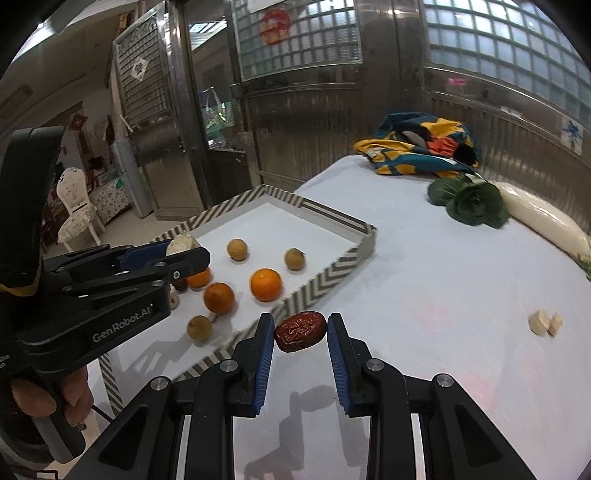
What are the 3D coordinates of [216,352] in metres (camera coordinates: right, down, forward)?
(-0.060, 0.084, 0.154)

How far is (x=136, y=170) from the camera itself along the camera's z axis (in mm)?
2091

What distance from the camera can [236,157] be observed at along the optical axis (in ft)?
4.935

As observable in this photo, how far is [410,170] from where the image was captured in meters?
0.471

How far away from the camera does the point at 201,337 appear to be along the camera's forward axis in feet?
0.635

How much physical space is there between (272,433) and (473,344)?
0.655 feet

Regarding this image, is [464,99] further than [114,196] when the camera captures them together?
No

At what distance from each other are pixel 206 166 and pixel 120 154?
1164 millimetres

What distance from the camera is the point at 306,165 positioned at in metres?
0.982

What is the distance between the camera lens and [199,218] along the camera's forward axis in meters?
0.340

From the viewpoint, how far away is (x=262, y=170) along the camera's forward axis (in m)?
1.206

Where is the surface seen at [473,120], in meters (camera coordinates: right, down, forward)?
(0.473, -0.340, 0.429)

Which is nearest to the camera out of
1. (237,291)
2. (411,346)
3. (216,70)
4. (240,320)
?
(411,346)

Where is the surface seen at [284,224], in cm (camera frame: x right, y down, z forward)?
(-1.7, -2.4, 35.4)

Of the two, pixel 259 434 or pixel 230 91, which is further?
pixel 230 91

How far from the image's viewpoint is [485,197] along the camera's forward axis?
0.309m

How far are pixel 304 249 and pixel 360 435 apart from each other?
224mm

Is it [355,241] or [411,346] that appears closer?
[411,346]

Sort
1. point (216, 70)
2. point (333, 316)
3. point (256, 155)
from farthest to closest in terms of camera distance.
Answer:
point (216, 70) > point (256, 155) > point (333, 316)

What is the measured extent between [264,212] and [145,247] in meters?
0.249

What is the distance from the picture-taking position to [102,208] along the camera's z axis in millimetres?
2352

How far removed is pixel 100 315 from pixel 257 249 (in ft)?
0.806

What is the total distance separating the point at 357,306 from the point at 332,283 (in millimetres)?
35
